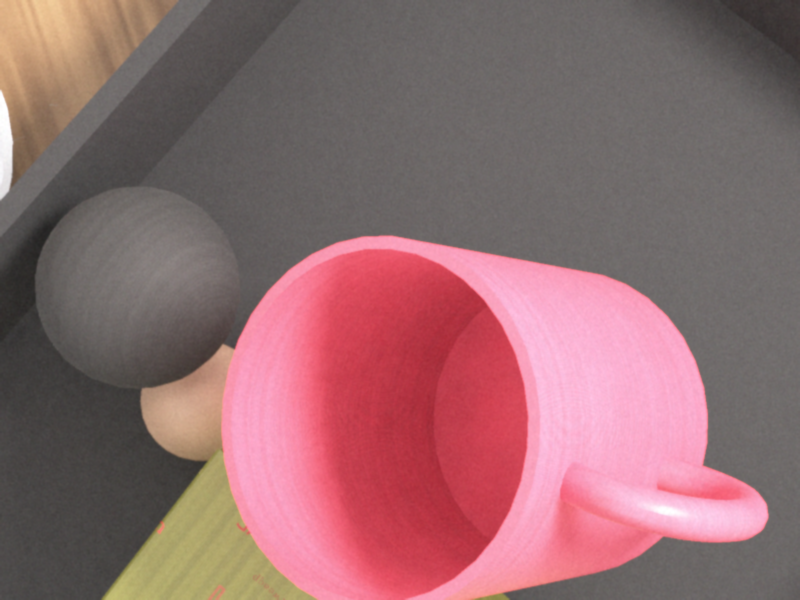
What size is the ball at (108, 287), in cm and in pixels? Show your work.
Actual span ≈ 6.1 cm
Endpoints: (36, 287), (239, 287)
Apparent span = 239 - 36 = 203 px
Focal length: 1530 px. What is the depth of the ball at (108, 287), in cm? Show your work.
Distance from the camera = focal length * actual span / apparent span = 1530 * 6.1 / 203 = 46.0 cm
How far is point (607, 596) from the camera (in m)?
0.518
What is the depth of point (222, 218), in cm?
54.1
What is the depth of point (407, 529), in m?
0.438
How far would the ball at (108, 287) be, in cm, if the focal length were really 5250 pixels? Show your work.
Distance from the camera = focal length * actual span / apparent span = 5250 * 6.1 / 203 = 157.8 cm
